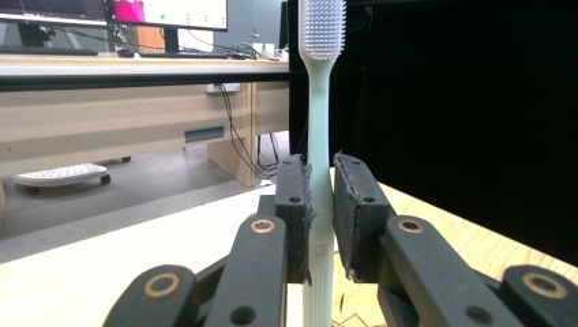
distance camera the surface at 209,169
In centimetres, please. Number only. 202
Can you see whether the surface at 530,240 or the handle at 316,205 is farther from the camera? surface at 530,240
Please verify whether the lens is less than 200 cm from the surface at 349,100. yes
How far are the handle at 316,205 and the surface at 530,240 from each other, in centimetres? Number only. 116
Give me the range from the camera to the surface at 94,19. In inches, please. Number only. 55
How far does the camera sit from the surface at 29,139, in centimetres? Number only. 110
